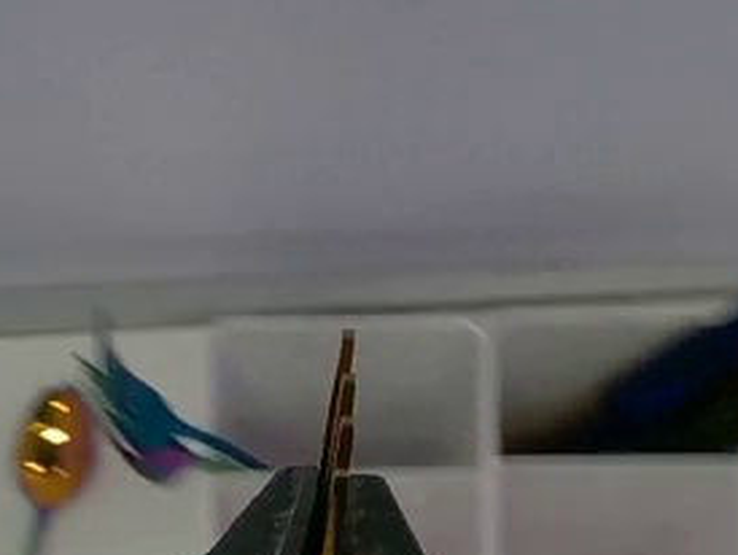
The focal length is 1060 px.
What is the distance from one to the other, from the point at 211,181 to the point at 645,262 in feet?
0.771

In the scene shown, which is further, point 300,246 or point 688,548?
point 300,246

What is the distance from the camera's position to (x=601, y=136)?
491 mm

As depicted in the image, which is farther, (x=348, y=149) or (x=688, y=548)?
(x=348, y=149)

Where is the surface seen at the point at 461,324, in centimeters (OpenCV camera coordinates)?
(3.2, 1.7, 36.6)

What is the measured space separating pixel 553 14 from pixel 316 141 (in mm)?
113

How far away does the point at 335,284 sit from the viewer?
541mm

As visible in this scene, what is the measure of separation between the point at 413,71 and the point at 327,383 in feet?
0.446

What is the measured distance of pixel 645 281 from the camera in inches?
21.76

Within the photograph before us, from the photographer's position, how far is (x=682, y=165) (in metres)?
0.518

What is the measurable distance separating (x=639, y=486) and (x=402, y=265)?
20.3 cm

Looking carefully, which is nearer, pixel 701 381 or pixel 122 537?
pixel 701 381

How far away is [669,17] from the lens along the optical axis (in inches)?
17.14

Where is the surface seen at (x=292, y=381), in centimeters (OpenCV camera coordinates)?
(-2.8, 3.9, 38.7)

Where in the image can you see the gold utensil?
(340, 418)

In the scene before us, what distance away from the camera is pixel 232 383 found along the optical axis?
0.380m

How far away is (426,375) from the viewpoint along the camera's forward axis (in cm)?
37.5

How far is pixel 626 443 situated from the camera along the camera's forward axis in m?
0.387
